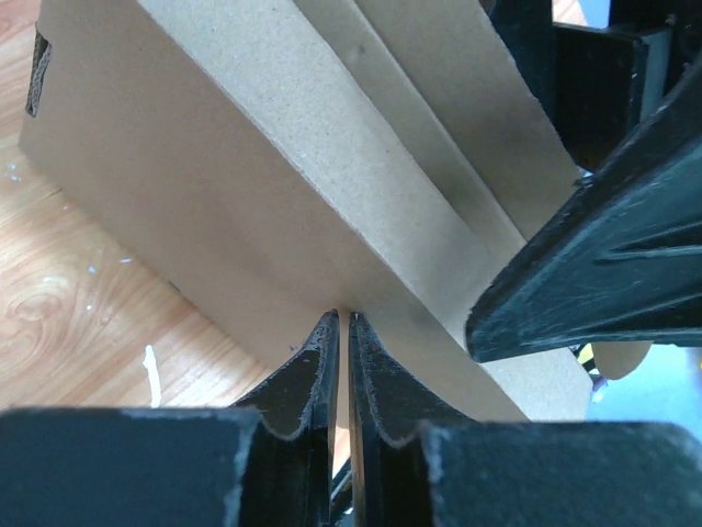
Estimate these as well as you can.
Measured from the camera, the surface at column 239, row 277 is 17.4 cm away.
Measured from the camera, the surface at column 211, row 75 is 10.3 cm away.
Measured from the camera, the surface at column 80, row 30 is 11.4 cm away.
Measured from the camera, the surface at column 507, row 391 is 13.8 cm away.
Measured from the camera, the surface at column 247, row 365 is 24.1 cm away.
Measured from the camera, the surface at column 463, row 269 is 13.9 cm away.
